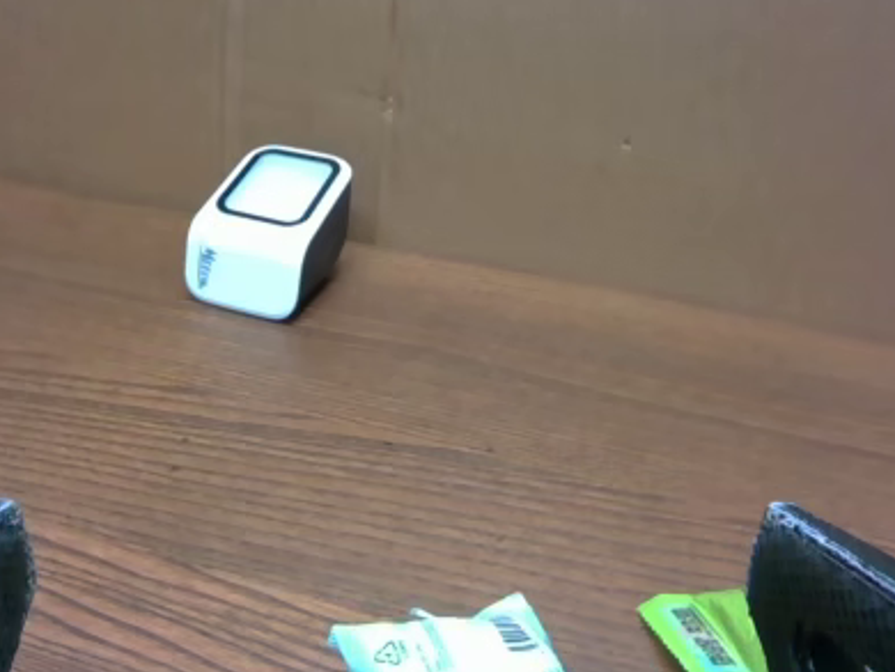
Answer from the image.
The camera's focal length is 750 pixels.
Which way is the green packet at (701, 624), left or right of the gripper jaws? It's right for the green packet at (701, 624).
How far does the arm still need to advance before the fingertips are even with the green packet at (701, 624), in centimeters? About 14.5cm.
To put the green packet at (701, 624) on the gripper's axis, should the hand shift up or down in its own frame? It's down.
